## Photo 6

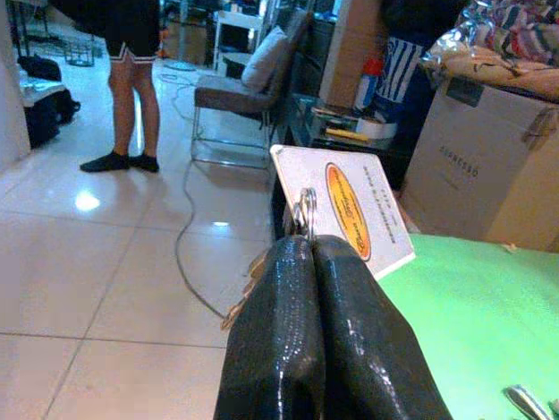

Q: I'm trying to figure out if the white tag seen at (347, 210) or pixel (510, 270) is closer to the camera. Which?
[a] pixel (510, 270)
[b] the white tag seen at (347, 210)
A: [b] the white tag seen at (347, 210)
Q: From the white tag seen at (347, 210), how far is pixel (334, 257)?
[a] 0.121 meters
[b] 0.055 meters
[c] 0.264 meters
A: [b] 0.055 meters
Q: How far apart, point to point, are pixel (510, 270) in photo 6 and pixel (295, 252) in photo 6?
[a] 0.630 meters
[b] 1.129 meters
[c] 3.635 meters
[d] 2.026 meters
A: [a] 0.630 meters
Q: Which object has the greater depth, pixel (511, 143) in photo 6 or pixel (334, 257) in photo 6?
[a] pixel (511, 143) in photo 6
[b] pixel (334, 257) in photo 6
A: [a] pixel (511, 143) in photo 6
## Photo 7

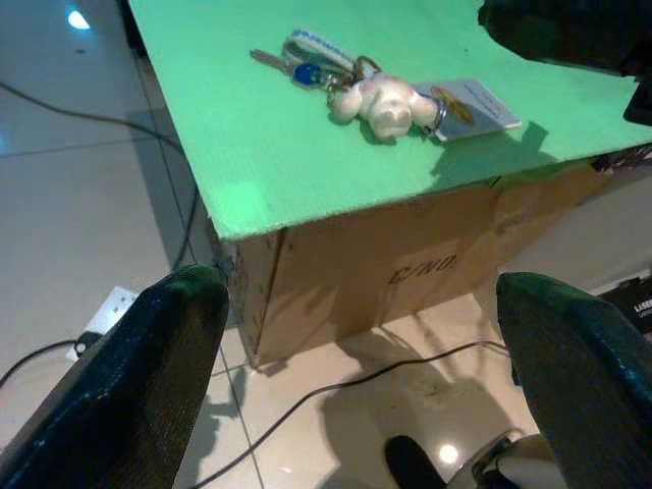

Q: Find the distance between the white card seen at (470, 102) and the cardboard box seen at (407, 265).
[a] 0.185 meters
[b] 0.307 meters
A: [b] 0.307 meters
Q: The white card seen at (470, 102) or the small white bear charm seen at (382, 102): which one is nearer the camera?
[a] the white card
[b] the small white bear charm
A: [b] the small white bear charm
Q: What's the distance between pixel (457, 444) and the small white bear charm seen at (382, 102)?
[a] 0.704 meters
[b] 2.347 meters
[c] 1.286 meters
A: [a] 0.704 meters
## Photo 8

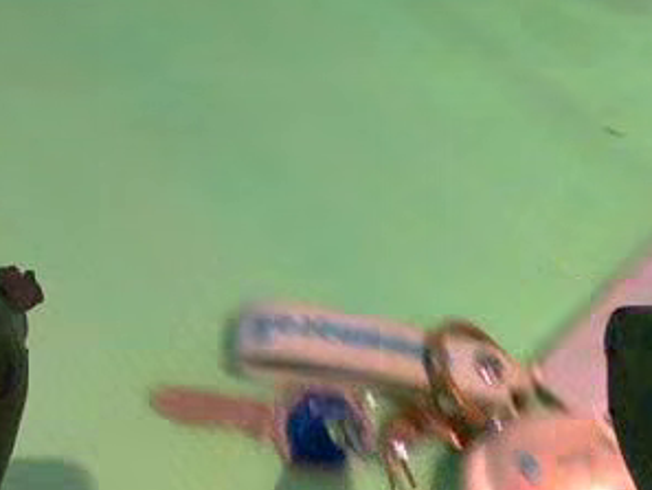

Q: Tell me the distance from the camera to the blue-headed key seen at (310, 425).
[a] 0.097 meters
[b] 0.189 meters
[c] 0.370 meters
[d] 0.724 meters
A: [b] 0.189 meters
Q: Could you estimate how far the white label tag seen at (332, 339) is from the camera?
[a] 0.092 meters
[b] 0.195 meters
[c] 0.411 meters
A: [b] 0.195 meters
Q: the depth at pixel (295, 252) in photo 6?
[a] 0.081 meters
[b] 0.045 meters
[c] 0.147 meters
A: [a] 0.081 meters
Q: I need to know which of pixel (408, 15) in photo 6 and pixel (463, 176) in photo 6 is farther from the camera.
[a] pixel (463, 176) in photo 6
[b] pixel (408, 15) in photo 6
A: [b] pixel (408, 15) in photo 6
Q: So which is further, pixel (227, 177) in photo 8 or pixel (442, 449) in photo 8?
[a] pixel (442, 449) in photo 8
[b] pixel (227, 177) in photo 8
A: [b] pixel (227, 177) in photo 8
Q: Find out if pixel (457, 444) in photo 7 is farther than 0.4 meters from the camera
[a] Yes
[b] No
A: [a] Yes
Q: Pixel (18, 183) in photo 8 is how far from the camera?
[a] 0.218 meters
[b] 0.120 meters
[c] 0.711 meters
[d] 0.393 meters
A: [a] 0.218 meters
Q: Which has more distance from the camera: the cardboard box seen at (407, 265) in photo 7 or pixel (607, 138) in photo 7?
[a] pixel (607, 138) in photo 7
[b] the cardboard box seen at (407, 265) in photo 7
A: [b] the cardboard box seen at (407, 265) in photo 7
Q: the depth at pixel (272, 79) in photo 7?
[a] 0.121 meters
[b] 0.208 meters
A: [b] 0.208 meters
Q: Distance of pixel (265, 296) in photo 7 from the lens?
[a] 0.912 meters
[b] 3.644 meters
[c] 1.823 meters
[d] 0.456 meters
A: [d] 0.456 meters
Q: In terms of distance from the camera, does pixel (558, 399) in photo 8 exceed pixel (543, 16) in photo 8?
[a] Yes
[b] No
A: [b] No
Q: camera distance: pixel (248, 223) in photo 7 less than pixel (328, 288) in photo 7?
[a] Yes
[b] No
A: [a] Yes
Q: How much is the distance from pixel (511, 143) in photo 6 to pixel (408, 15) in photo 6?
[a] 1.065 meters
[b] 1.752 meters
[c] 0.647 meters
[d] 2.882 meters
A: [c] 0.647 meters
